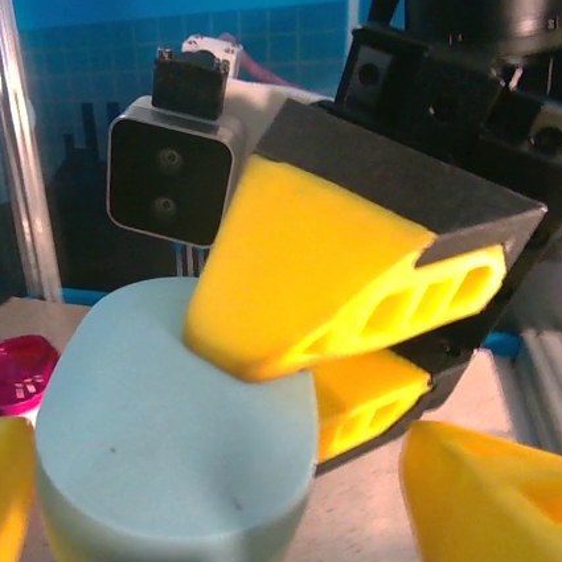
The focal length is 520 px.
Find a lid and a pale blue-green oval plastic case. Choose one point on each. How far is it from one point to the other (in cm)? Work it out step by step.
Lid: at (0, 380), depth ≈ 42.1 cm
Pale blue-green oval plastic case: at (176, 466), depth ≈ 7.1 cm
Gap in the image plane ≈ 18.1 cm
Depth gap = 42.1 − 7.1 = 35.0 cm
Total distance = √(gap in the image plane² + depth gap²) = √(18.1² + 35.0²) = 39.4 cm
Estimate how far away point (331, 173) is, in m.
0.092
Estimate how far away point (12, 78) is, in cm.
76.6
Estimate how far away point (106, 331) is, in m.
0.090
